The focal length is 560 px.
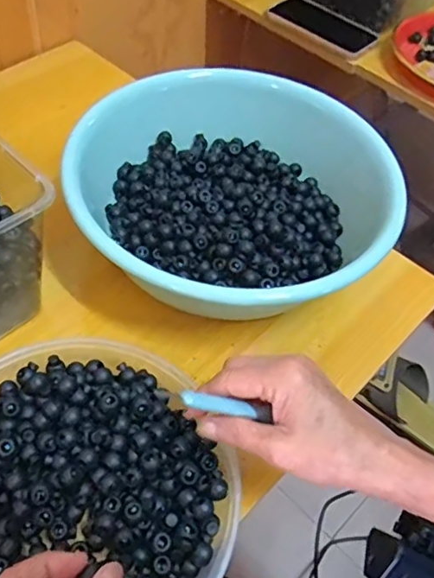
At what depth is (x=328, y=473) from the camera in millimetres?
329

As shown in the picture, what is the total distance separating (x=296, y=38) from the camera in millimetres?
839

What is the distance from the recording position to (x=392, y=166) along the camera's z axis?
1.748 feet

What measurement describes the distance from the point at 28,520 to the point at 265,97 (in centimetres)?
45.2

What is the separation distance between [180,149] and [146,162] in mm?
45

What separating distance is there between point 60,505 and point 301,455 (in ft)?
0.583

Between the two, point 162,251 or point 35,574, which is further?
point 162,251

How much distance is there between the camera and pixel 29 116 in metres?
0.707

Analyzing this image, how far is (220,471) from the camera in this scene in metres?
0.399

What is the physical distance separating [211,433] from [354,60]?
0.630 metres

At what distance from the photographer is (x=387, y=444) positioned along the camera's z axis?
33.6 centimetres

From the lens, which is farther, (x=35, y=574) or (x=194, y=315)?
(x=194, y=315)

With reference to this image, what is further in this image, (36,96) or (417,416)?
(417,416)

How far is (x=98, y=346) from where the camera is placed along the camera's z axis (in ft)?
1.473

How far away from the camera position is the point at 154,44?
891 millimetres

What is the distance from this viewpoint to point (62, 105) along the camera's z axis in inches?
28.13

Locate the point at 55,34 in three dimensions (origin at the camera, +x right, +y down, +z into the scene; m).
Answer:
(-0.218, -0.346, 0.750)

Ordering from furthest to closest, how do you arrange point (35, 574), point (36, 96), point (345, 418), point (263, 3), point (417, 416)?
1. point (417, 416)
2. point (263, 3)
3. point (36, 96)
4. point (345, 418)
5. point (35, 574)

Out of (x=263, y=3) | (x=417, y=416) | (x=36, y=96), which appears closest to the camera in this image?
(x=36, y=96)

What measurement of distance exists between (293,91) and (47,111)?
0.324 meters

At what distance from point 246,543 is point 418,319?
1.414ft

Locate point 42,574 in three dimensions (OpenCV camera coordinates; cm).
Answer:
(-9.4, 15.4, 29.8)

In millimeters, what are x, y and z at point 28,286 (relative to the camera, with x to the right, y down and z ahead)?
(-157, -2, 459)
